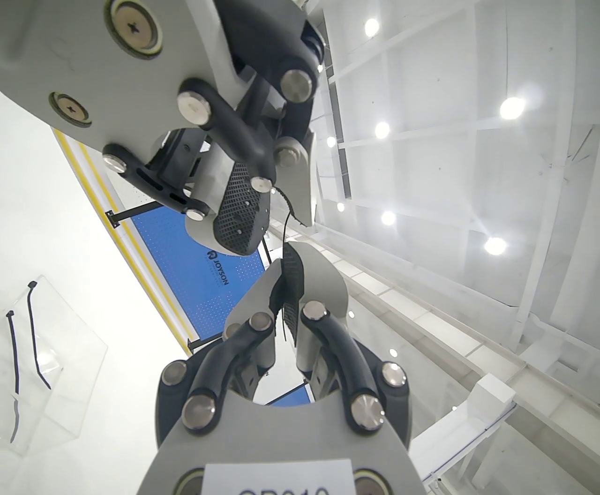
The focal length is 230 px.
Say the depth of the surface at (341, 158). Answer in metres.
I'd say 5.271 m.

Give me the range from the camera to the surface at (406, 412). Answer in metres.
0.061 m, roughly.

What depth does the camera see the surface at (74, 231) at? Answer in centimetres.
31.2 cm.

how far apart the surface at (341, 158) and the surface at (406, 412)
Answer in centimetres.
The distance is about 577.1 cm.

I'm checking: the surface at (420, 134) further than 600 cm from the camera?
Nope.

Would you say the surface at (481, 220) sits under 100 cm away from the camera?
Nope.

